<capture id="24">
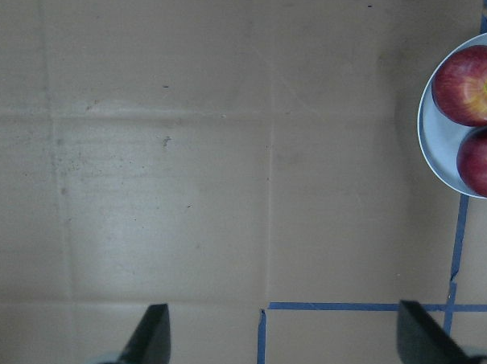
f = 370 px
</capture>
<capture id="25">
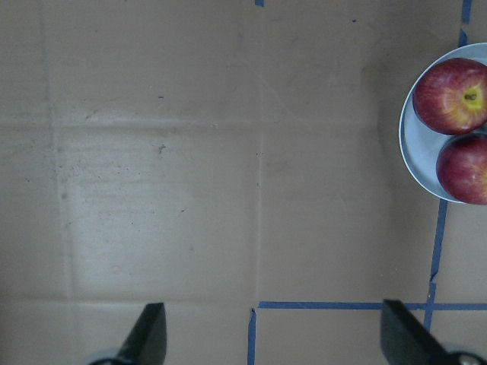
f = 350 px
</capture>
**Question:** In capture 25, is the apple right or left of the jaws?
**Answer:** right

